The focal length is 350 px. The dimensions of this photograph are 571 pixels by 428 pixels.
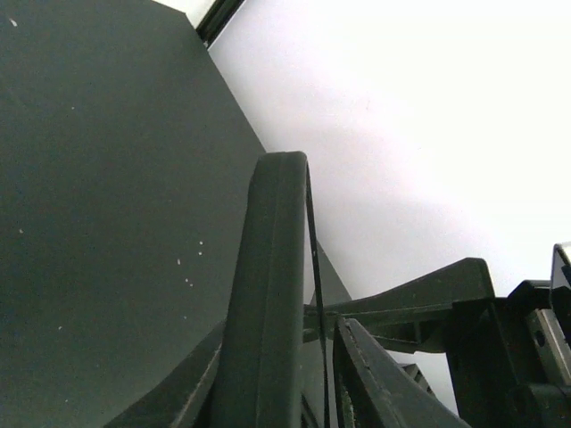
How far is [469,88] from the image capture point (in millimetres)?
459

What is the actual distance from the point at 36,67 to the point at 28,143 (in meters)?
0.10

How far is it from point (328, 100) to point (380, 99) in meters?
0.09

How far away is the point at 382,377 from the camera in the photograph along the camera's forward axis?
6.3 cm

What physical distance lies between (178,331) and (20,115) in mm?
248

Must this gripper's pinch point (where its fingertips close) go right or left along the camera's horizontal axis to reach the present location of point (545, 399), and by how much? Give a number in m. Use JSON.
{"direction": "right", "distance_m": 0.082}

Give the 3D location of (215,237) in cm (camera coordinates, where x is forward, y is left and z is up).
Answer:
(41.3, 8.3, -2.5)

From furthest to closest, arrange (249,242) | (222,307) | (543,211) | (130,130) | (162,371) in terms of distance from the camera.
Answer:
(543,211) > (130,130) > (222,307) > (162,371) > (249,242)

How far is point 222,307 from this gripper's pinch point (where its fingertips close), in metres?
0.29

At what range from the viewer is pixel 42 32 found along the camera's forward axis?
386 millimetres

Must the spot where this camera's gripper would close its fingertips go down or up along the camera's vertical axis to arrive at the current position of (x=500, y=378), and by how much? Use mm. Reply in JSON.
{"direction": "down", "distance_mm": 32}

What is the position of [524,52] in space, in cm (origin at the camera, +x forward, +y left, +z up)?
(42.1, -28.9, 20.0)

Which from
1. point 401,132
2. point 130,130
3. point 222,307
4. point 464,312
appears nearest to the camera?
point 464,312

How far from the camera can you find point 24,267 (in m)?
0.26

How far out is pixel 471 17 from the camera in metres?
0.44

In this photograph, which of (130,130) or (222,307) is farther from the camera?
(130,130)

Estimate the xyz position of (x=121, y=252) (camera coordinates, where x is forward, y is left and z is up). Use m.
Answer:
(0.323, 0.152, -0.034)

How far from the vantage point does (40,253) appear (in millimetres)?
275

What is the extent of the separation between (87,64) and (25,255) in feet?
0.84

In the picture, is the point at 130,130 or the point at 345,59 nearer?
the point at 130,130

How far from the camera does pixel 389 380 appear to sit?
0.06 meters

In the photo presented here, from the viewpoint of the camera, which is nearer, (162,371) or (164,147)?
(162,371)

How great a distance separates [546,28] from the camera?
1.333ft

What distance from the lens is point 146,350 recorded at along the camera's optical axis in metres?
0.29

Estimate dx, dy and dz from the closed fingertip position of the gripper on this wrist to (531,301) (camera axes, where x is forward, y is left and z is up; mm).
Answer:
(41, -96, -1)

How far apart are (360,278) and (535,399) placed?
18.78 inches
